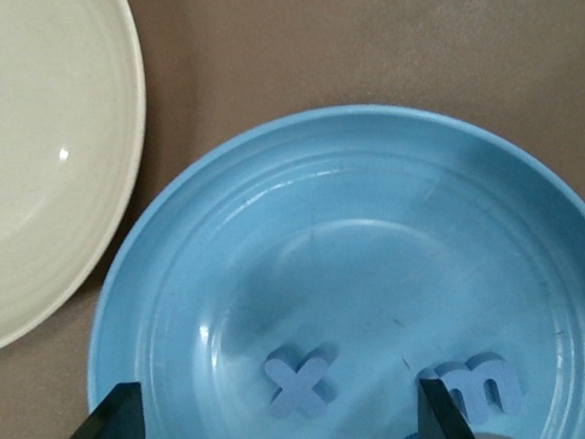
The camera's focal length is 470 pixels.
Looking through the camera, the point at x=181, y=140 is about 189 mm away.
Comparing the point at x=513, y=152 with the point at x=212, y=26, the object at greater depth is the point at x=212, y=26.
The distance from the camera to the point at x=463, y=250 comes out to 178 mm.
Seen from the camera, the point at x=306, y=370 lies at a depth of 179 mm.
